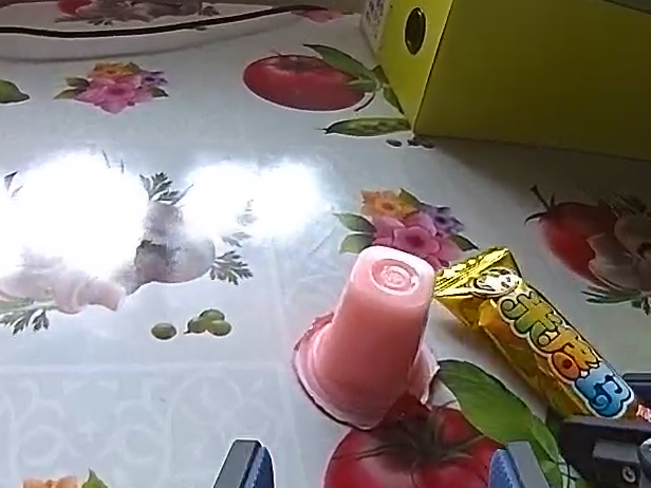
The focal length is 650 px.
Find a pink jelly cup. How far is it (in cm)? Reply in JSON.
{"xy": [365, 355], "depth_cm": 18.6}
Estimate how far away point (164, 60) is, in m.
0.336
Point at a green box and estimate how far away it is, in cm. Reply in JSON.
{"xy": [482, 55], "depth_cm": 30.3}
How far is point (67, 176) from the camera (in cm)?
24.8
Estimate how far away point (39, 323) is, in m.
0.193
